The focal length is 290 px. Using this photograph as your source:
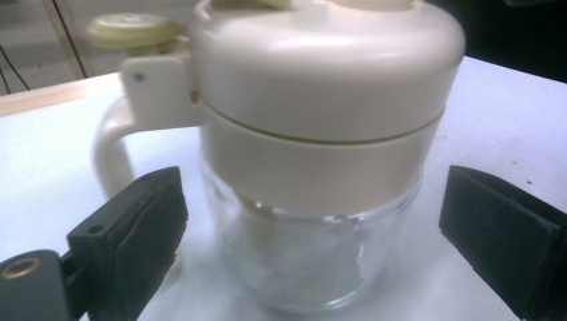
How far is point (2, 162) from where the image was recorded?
19.4 cm

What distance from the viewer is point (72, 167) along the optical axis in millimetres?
194

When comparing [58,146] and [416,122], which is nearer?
[416,122]

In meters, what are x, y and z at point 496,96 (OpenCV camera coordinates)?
(0.225, -0.067, 0.304)

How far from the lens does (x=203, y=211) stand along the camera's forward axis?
0.559ft

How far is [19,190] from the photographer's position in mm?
176

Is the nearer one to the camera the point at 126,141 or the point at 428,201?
the point at 428,201

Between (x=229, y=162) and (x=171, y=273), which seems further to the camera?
(x=171, y=273)

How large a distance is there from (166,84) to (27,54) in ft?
4.560

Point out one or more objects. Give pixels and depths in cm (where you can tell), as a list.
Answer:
- cream handle (110,146): 8.9 cm
- small glass jar (308,266)

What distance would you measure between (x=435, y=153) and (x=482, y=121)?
0.268 ft

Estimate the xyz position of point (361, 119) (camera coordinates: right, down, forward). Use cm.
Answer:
(1.8, -0.9, 6.6)

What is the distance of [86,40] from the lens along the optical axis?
1.156 metres

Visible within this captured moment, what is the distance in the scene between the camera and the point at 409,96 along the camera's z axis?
0.066m

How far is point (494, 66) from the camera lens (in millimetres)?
369

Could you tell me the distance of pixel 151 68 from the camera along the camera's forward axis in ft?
0.246

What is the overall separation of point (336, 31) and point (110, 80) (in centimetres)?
36.8
